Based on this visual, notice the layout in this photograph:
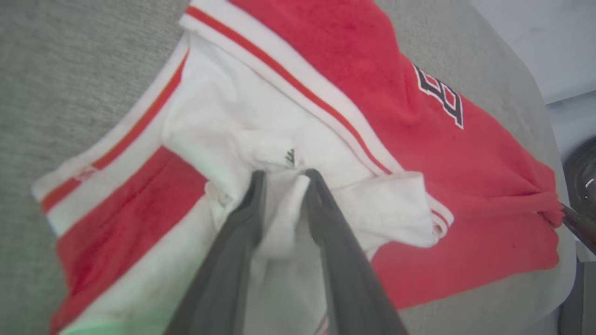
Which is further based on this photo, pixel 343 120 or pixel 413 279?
pixel 413 279

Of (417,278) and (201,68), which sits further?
(417,278)

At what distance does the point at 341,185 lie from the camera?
0.115 meters

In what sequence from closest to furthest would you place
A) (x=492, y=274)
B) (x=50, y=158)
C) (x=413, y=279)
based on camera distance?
(x=50, y=158) → (x=413, y=279) → (x=492, y=274)

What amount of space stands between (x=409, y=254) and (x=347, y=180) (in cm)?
7.8

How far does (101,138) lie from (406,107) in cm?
14.9

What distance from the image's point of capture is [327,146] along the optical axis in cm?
11.3

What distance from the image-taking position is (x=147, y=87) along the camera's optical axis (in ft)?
0.287

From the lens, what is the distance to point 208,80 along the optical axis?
93mm

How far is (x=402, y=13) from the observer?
7.09 inches

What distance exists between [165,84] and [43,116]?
0.040 metres

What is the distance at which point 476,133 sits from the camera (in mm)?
191

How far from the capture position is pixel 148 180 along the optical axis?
83mm

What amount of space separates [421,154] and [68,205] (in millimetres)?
181

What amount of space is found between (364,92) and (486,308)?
22.8 centimetres

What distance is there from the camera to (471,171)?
17.8 centimetres

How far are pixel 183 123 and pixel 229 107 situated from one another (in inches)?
0.76

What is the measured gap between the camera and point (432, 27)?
206 millimetres

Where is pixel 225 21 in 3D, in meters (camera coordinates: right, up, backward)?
(-0.028, 0.055, -0.090)

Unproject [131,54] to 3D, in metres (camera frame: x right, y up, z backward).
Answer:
(-0.064, 0.041, -0.087)

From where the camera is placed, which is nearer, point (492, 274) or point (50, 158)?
point (50, 158)

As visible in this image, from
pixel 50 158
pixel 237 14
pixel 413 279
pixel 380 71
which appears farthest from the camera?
pixel 413 279

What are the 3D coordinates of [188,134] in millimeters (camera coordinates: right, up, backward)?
(-40, 9, -85)
